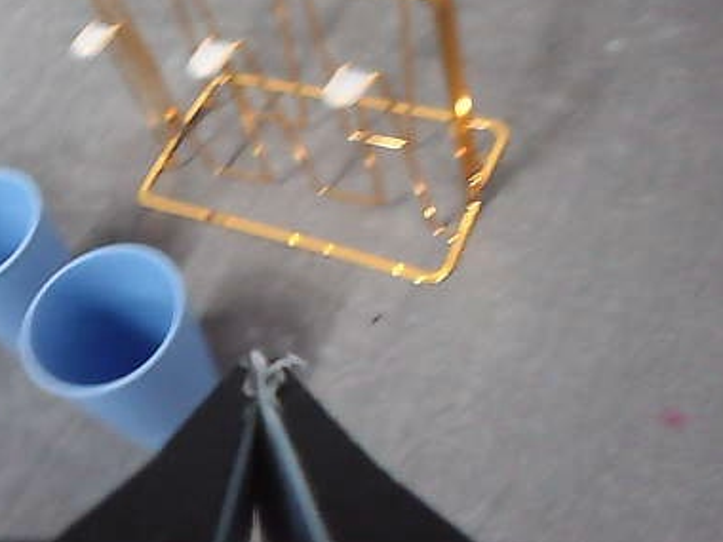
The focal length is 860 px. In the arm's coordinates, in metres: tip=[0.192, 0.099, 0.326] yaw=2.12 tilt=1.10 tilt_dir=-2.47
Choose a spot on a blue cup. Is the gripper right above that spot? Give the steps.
Blue cup: pixel (111, 335)
Going straight down, the gripper lands: below the image
Offset right in the image ≈ -0.149 m
Offset up in the image ≈ 0.204 m
Image right, in the arm's axes = (cos(yaw), sin(yaw)) = (cos(2.12), sin(2.12)) = (-0.522, 0.853)
Image up, in the arm's axes = (-sin(yaw), cos(yaw)) = (-0.853, -0.522)
Move = offset right × image right + offset up × image up = -0.149 × (-0.522, 0.853) + 0.204 × (-0.853, -0.522) = (-0.096, -0.234) m
Target = tip + move = (0.192, 0.099) + (-0.096, -0.234) = (0.096, -0.135) m
Distance to move = √((-0.096)² + (-0.234)²) = 0.253 m
Lined up (within 0.02 m)? 0.253 ≥ 0.02, so no
